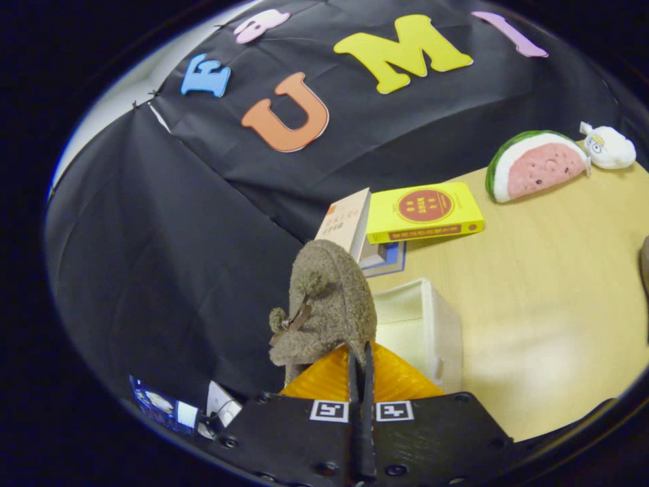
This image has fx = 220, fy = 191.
### Give the depth of pixel <251, 245> relative to the camera. [centimeters] Answer in JSON.
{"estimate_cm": 98.1}

### Compute the depth of pixel <325, 121> in camera coordinates. [centimeters] Answer in JSON.
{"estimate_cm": 66.5}

### What's the straight distance from pixel <473, 151> over to pixel <370, 265> in centimeters? Answer in JSON.
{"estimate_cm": 59.2}

